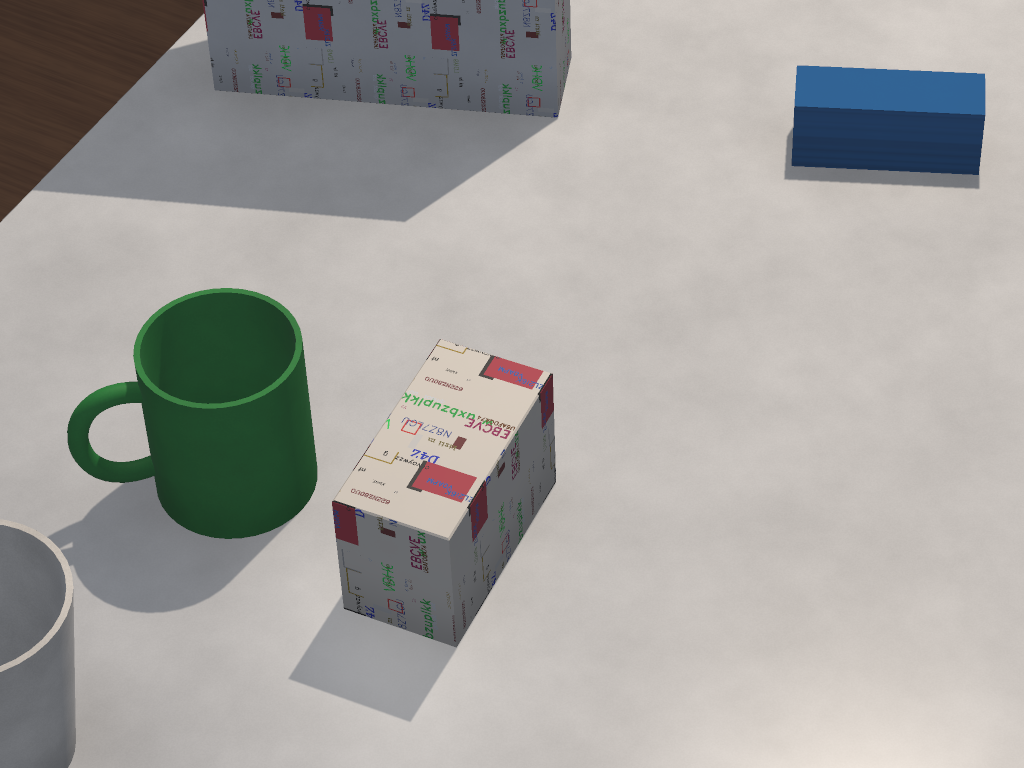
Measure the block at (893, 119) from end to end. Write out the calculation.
Physical size ≈ 9.7 cm
Endpoints: (794, 115), (983, 124)
Size in the image = sqrt((983 - 794)^2 + (124 - 115)^2) = 189 px
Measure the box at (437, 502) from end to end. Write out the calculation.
Physical size ≈ 13.5 cm
Endpoints: (369, 616), (520, 364)
Size in the image = sqrt((520 - 369)^2 + (616 - 364)^2) = 294 px
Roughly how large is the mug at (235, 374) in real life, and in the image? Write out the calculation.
Physical size ≈ 11.3 cm
Endpoints: (162, 506), (277, 302)
Size in the image = sqrt((277 - 162)^2 + (506 - 302)^2) = 234 px
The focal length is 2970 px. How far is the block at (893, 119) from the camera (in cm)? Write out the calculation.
Depth = focal length * physical size / size in the image = 2970 * 9.7 / 189 = 152.4 cm
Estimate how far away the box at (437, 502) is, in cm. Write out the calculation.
Depth = focal length * physical size / size in the image = 2970 * 13.5 / 294 = 136.4 cm
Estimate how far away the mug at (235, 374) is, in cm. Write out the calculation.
Depth = focal length * physical size / size in the image = 2970 * 11.3 / 234 = 143.4 cm
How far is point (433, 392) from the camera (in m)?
1.357
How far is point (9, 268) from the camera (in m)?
1.533
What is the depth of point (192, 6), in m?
2.771
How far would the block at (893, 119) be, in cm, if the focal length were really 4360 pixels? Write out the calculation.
Depth = focal length * physical size / size in the image = 4360 * 9.7 / 189 = 223.8 cm
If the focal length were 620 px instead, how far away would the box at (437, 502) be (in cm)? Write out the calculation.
Depth = focal length * physical size / size in the image = 620 * 13.5 / 294 = 28.5 cm
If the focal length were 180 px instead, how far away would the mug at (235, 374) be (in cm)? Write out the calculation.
Depth = focal length * physical size / size in the image = 180 * 11.3 / 234 = 8.7 cm
